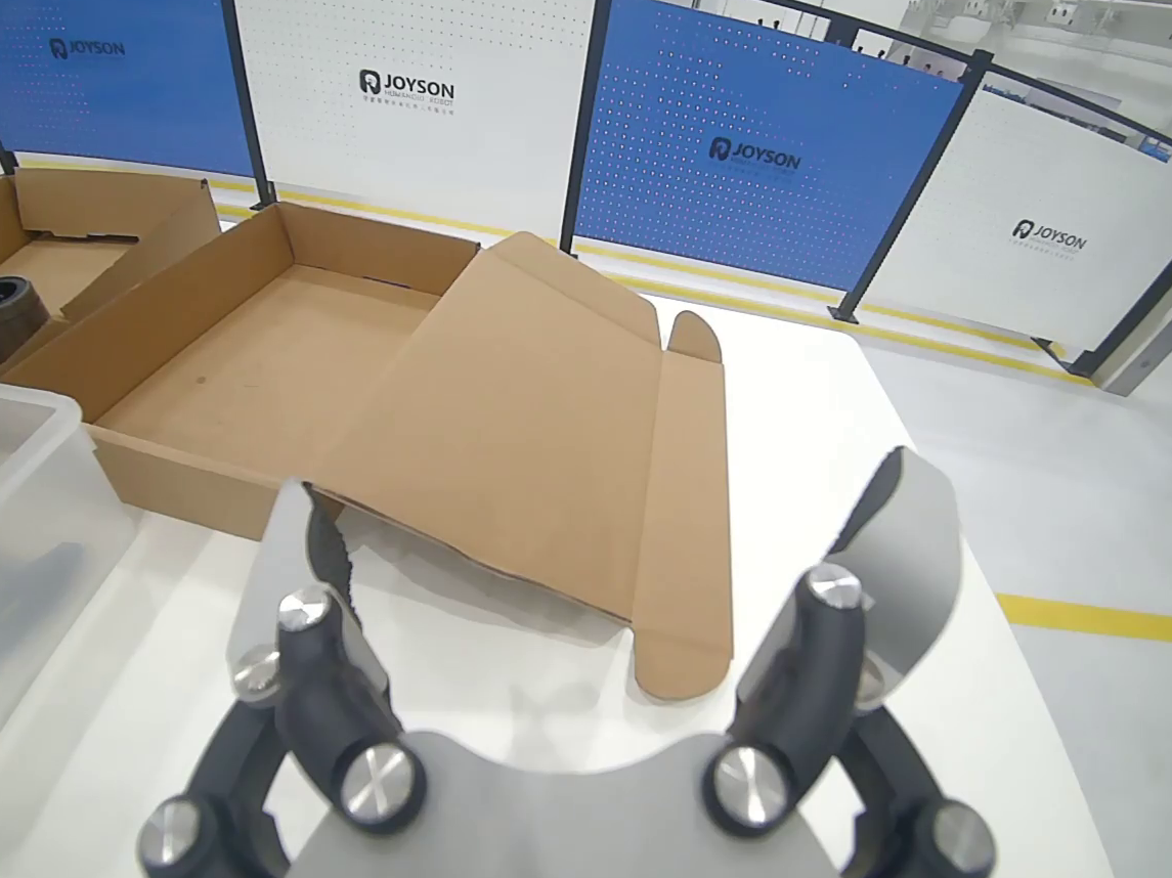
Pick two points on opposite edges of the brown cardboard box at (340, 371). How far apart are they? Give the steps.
Physical size ≈ 48.4 cm
Edge pixels: (126, 293), (728, 514)
Size in the image = sqrt((728 - 126)^2 + (514 - 293)^2) = 641 px
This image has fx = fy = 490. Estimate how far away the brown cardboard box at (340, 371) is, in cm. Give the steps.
Depth = focal length * physical size / size in the image = 490 * 48.4 / 641 = 37.0 cm
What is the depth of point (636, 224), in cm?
232.0
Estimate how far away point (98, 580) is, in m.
0.261
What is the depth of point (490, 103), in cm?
201.1
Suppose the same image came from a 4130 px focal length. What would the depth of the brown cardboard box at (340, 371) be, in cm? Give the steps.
Depth = focal length * physical size / size in the image = 4130 * 48.4 / 641 = 311.8 cm
